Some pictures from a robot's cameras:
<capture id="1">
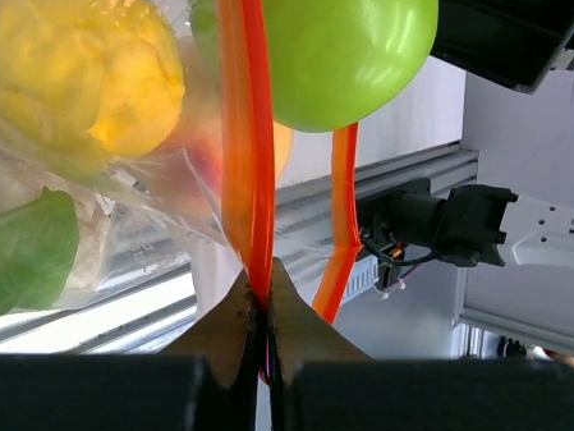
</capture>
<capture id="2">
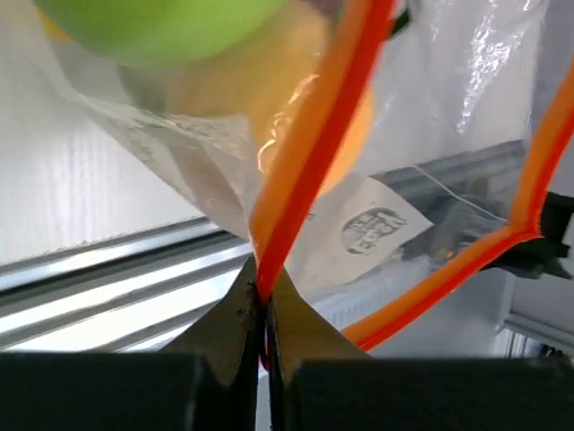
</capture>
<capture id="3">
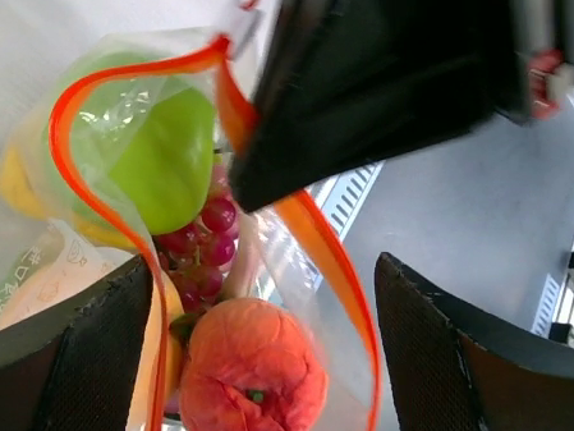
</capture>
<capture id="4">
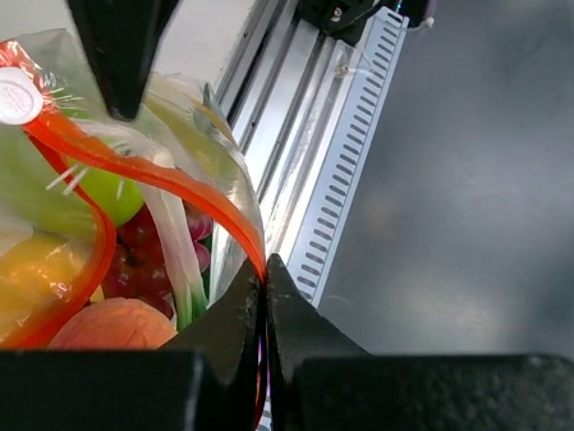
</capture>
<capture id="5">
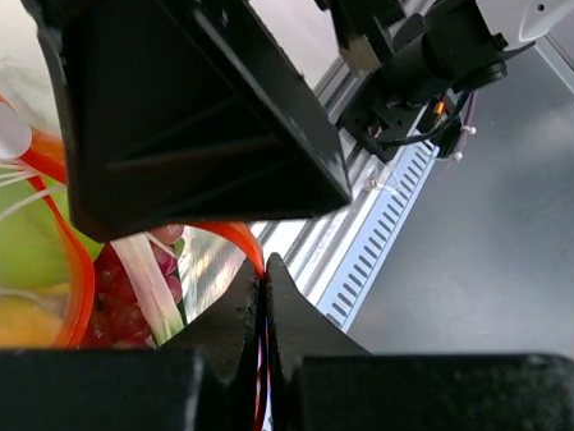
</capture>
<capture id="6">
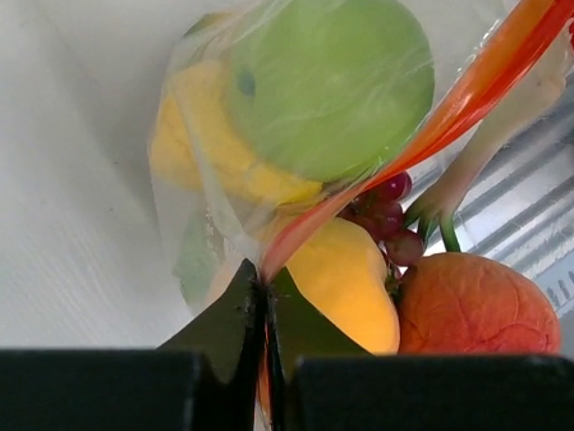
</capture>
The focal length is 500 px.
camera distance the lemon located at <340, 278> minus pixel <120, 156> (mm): -146
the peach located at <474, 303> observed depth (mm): 194
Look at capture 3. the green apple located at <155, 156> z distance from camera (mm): 201
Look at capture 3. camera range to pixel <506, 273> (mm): 651
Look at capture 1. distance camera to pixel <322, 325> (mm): 94
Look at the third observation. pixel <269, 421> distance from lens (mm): 178
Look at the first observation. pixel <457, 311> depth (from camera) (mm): 924
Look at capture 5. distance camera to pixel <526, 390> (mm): 34
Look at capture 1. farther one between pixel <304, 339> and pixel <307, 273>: pixel <307, 273>
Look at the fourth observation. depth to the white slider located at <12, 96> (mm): 135
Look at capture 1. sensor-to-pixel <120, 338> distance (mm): 357
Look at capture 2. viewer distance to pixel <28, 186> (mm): 250
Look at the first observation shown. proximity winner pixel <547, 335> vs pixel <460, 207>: pixel <460, 207>
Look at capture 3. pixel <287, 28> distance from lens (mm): 133
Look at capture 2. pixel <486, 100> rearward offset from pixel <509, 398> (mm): 622
